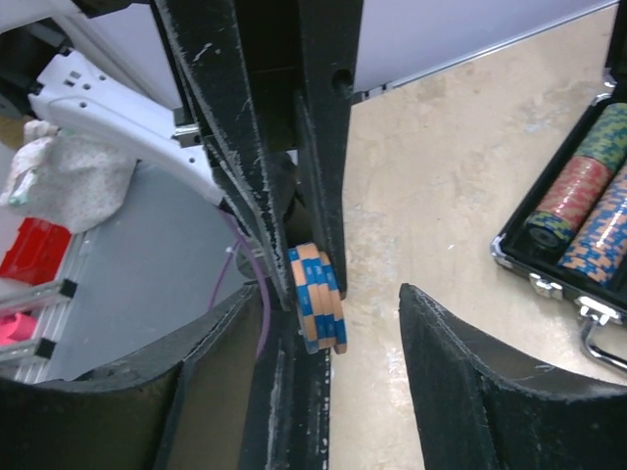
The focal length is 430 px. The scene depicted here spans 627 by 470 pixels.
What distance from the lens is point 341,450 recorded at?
402mm

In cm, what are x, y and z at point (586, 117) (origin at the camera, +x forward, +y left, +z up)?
(40.9, -27.1, 11.7)

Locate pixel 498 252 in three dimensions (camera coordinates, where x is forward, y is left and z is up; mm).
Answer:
(384, -170, -16)

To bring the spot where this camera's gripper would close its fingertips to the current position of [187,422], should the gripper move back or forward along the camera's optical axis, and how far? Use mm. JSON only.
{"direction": "back", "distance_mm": 74}

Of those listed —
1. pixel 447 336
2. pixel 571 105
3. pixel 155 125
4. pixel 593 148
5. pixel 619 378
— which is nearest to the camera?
pixel 447 336

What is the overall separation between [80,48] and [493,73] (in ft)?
1.839

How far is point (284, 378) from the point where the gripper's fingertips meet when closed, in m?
0.345

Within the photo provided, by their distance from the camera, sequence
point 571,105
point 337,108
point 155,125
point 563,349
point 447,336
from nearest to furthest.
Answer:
point 447,336 → point 337,108 → point 563,349 → point 155,125 → point 571,105

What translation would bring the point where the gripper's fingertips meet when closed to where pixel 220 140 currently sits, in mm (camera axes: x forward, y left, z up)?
(-3, 35, 60)

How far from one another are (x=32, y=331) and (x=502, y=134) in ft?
2.778

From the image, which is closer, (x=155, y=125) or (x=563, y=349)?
(x=563, y=349)

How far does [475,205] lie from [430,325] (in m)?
0.399

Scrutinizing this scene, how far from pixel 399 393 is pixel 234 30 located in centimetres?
36.3

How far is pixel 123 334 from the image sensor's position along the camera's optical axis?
0.652m

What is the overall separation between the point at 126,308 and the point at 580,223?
2.069 ft

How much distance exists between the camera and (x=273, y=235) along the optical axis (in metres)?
0.155

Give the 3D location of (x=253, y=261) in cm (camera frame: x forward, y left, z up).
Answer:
(57.1, 8.0, -3.6)

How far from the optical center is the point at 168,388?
2.62 inches

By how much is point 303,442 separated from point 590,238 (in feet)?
1.064

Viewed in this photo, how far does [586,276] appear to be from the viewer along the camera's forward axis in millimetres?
331

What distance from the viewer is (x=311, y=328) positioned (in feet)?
0.478

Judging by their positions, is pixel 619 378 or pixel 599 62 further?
pixel 599 62

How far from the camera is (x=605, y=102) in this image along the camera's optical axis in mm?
406

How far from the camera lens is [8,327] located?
803 mm

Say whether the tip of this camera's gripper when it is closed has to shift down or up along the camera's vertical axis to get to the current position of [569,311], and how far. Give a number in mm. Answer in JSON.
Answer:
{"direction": "down", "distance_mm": 40}

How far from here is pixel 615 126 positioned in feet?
1.240
